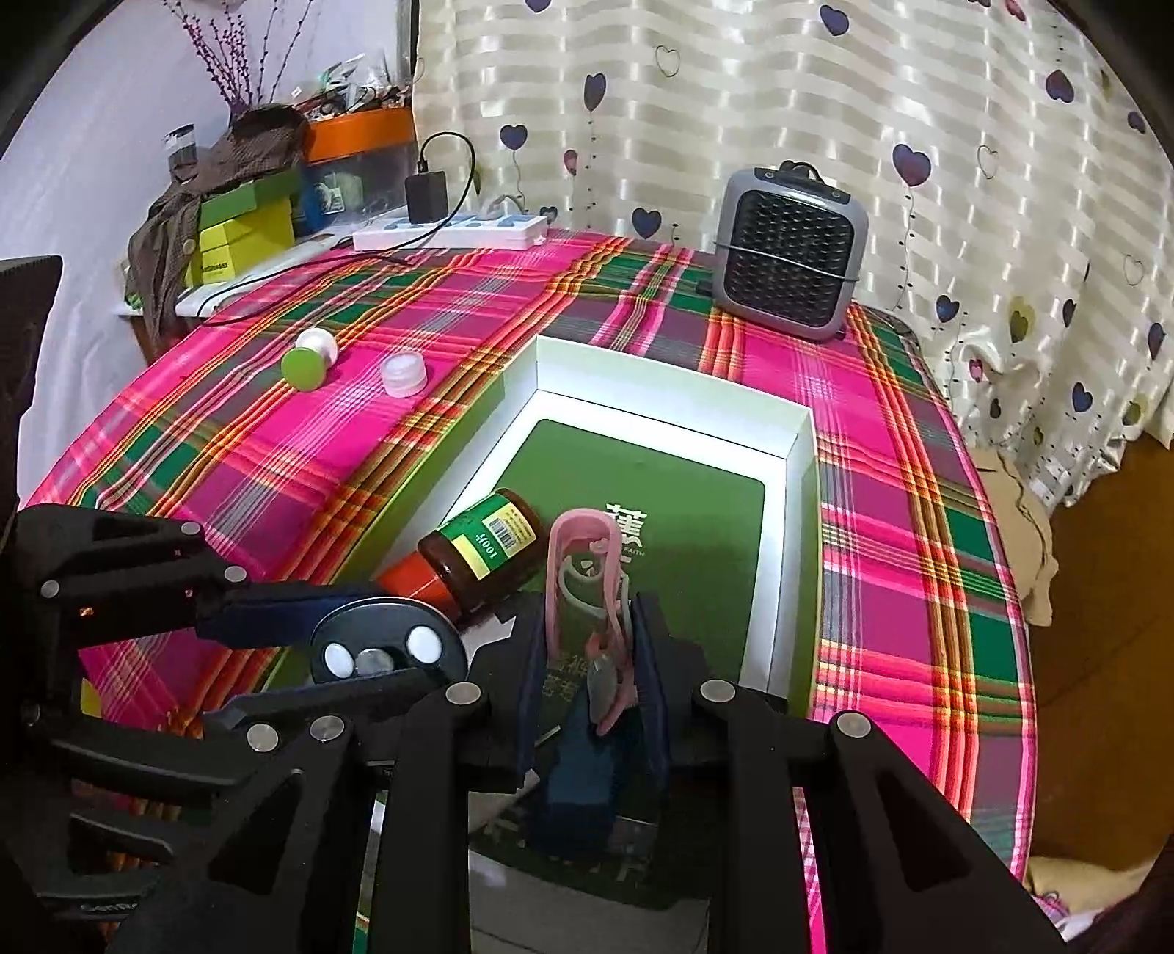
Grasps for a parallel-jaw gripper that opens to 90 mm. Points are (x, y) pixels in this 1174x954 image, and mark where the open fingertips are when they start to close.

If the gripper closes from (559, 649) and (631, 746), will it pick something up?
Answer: Yes

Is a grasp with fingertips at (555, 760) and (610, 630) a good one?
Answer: Yes

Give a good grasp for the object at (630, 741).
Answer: [[580, 605], [608, 798]]

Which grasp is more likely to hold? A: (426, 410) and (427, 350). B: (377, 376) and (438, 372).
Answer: B

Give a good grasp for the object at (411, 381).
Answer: [[364, 382], [449, 372]]

